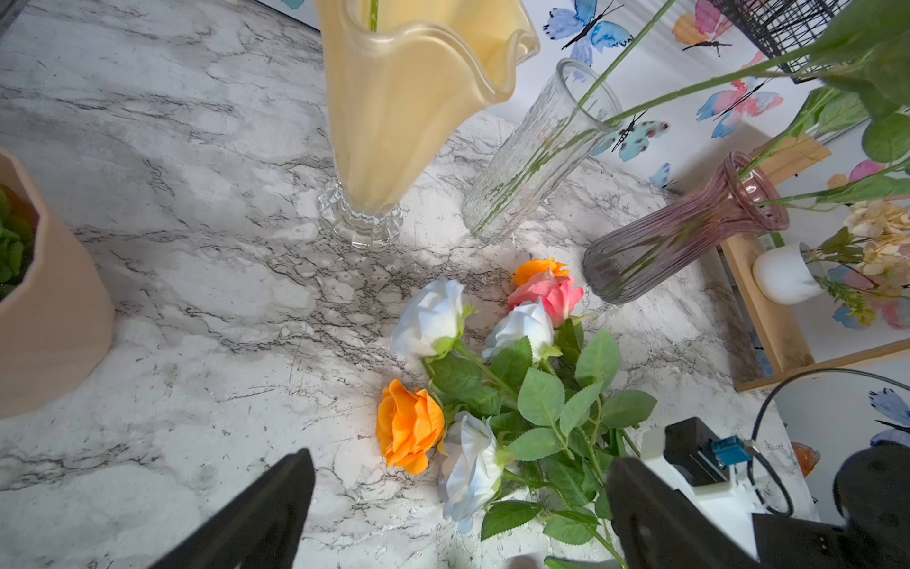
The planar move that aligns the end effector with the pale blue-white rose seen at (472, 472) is 1 centimetre right and 15 centimetres down.
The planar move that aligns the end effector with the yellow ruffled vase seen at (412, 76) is 2 centimetres left and 11 centimetres up.
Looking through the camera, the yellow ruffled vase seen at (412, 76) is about 17 centimetres away.
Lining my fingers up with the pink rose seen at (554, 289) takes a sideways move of 10 centimetres right.
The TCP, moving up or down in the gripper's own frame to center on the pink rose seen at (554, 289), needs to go 6 centimetres down.
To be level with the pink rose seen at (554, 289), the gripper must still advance 24 centimetres.
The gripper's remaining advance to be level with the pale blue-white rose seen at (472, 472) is 10 centimetres.
